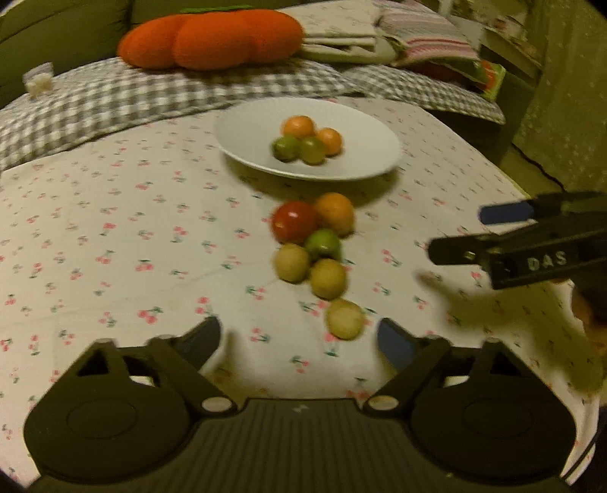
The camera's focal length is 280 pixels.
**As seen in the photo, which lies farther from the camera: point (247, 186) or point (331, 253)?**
Point (247, 186), by depth.

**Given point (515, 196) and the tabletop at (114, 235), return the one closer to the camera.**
The tabletop at (114, 235) is the nearer one.

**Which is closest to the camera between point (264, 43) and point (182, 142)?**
Point (182, 142), it seems.

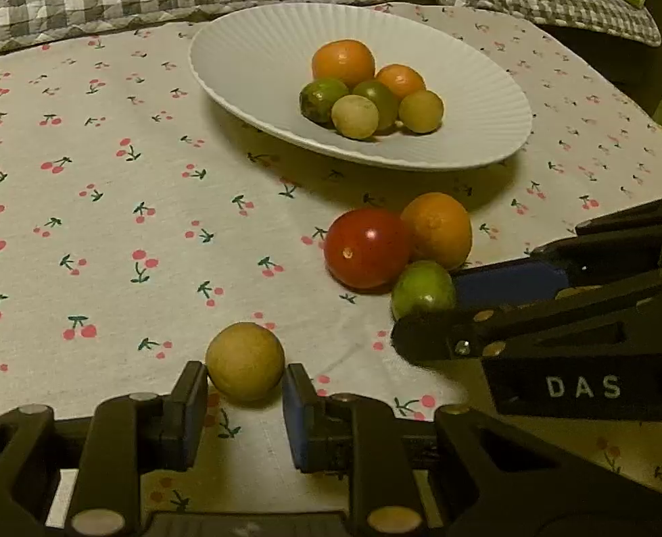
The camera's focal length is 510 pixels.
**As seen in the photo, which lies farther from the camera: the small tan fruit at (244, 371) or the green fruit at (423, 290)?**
The green fruit, by depth.

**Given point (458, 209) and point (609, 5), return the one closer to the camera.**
Point (458, 209) is the nearer one.

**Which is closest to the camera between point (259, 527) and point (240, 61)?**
Point (259, 527), it seems.

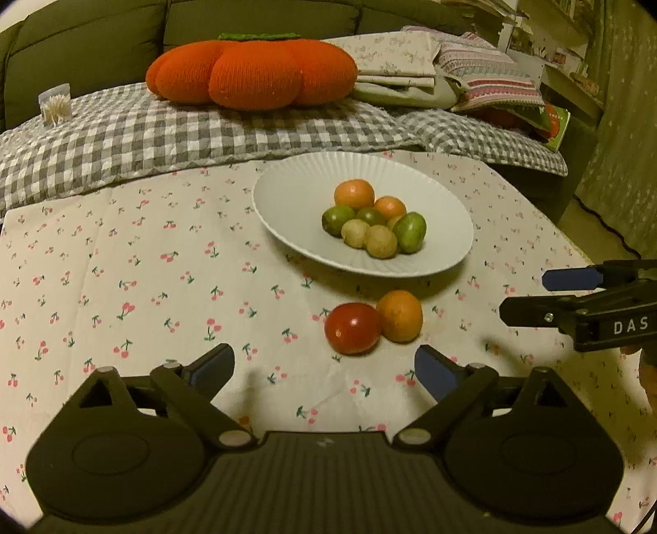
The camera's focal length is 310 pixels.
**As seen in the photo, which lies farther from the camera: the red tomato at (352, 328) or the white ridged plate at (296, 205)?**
The white ridged plate, by depth.

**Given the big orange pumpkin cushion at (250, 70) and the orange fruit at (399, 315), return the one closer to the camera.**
The orange fruit is the nearer one.

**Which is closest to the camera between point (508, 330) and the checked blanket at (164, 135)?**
Point (508, 330), it seems.

